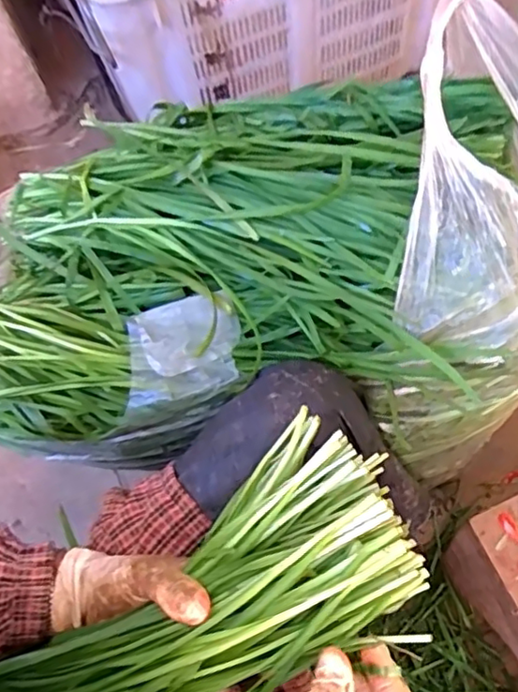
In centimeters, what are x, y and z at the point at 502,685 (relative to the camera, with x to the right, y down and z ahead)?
(33.6, 46.9, 74.5)

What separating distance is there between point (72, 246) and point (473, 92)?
1.318 ft

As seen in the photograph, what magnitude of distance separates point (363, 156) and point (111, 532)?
39.8 centimetres

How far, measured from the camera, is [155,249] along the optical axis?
0.600m

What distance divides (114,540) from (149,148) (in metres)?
0.361

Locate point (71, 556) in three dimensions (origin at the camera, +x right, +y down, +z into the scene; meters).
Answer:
(-0.134, 0.156, 0.442)

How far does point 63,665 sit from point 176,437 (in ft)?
0.743

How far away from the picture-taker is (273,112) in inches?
27.71

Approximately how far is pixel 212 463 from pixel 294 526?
10.9 cm

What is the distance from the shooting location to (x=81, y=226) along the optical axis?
0.606m

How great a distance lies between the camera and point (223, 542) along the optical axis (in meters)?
0.389

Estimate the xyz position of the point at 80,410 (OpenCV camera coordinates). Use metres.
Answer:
(-0.156, 0.064, 0.570)

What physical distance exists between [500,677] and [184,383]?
61.7cm

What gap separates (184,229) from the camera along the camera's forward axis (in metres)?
0.577

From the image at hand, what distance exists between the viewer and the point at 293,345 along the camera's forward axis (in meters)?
0.563

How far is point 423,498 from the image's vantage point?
0.683 metres

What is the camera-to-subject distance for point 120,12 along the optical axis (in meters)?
1.015

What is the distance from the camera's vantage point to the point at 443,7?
0.482 m
